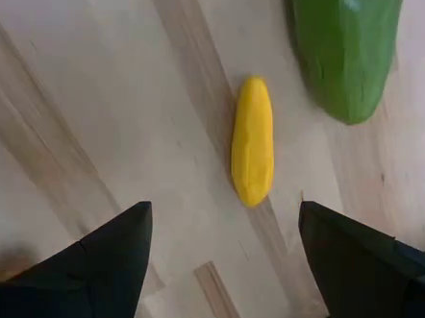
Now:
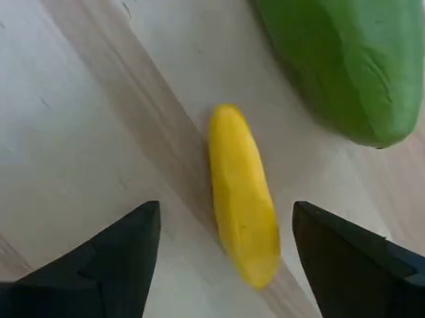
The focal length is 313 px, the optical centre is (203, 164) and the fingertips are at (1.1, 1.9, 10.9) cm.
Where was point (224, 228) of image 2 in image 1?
[236, 163]
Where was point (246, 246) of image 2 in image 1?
[251, 177]
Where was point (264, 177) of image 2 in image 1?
[272, 134]
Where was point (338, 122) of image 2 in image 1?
[326, 105]
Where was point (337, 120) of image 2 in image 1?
[325, 103]
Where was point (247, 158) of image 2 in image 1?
[265, 119]
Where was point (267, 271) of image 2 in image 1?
[261, 195]
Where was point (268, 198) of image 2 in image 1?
[272, 148]
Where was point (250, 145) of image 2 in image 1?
[268, 111]
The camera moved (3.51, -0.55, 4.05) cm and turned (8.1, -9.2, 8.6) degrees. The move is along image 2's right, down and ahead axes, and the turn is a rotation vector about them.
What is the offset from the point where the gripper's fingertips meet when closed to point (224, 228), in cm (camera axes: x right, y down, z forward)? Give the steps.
Same point in image 1: (236, 163)
Lens distortion: small
With the camera's turn undone = (236, 163) rotated by (-8.1, 9.2, -8.6) degrees = (291, 199)
Shift in x = 291 - 224 = 67 px
Pixels from centre = 291 - 203 = 88 px
Depth = (focal length * move right - pixels from centre * move ahead) / shift = (313 * 3.51 - 88 * 4.05) / 67 = (1098.63 - 356.4) / 67 = 742.23 / 67 = 11.1 cm
Right of the camera = (x - centre x) * depth / focal length = (224 - 203) * 11.1 / 313 = 0.7 cm
Down from the camera = (y - centre y) * depth / focal length = (228 - 164) * 11.1 / 313 = 2.3 cm
Offset = (right, down, depth) - fingertips = (0.7, 2.3, 11.1) - (1.1, 1.9, 10.9) = (-0.4, 0.4, 0.2) cm
If I closed now, would that point be between the fingertips? yes
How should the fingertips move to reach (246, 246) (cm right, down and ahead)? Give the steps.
Same point in image 1: (251, 177)
Lens distortion: small
With the camera's turn undone = (251, 177) rotated by (-8.1, 9.2, -8.6) degrees = (310, 212)
Shift in x = 310 - 246 = 64 px
Pixels from centre = 310 - 203 = 107 px
Depth = (focal length * move right - pixels from centre * move ahead) / shift = (313 * 3.51 - 107 * 4.05) / 64 = (1098.63 - 433.35) / 64 = 665.28 / 64 = 10.4 cm
Right of the camera = (x - centre x) * depth / focal length = (246 - 203) * 10.4 / 313 = 1.4 cm
Down from the camera = (y - centre y) * depth / focal length = (246 - 164) * 10.4 / 313 = 2.7 cm
Offset = (right, down, depth) - fingertips = (1.4, 2.7, 10.4) - (1.1, 1.9, 10.9) = (0.3, 0.8, -0.5) cm
If I closed now, would that point be between the fingertips? yes
